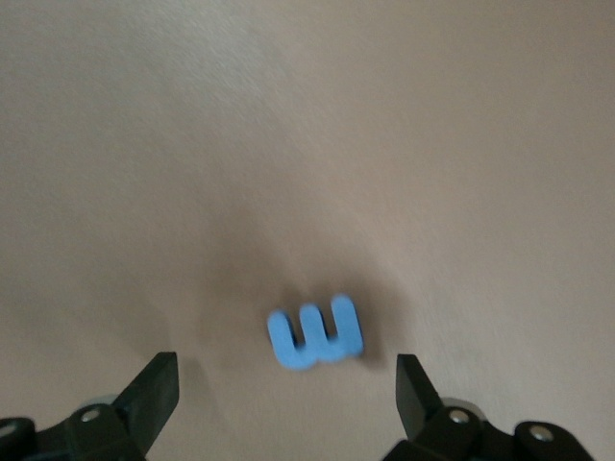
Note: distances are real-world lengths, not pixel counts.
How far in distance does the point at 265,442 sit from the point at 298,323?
55mm

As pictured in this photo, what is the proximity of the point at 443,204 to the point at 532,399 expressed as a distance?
0.095 metres

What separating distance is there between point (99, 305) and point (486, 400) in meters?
0.171

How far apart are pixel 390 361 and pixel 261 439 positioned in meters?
0.065

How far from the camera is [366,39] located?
15.1 cm

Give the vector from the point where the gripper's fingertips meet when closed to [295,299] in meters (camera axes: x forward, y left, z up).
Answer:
(-0.007, -0.004, 0.035)

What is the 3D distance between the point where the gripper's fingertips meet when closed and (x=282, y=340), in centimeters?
2.2

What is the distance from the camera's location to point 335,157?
0.154 m

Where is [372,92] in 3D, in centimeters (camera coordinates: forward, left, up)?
(15.3, -2.5, 5.8)

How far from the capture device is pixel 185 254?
155mm

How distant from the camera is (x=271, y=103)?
0.152 metres

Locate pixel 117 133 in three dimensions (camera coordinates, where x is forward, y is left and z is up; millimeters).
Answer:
(151, 79, 41)

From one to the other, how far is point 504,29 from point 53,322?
0.734ft

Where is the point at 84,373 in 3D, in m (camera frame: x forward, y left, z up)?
(0.156, 0.096, -0.059)

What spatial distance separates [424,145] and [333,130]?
0.038 metres

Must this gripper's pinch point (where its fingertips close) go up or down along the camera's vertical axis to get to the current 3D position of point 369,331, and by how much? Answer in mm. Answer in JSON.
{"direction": "up", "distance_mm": 21}

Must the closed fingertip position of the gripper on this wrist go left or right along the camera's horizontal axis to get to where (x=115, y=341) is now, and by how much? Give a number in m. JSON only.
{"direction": "left", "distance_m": 0.072}

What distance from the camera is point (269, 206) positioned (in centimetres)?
15.4

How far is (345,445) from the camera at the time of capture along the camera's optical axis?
16.1cm

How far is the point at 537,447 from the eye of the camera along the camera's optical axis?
91mm

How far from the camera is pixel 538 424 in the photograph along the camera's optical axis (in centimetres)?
9.8

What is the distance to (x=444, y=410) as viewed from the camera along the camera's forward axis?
0.109m
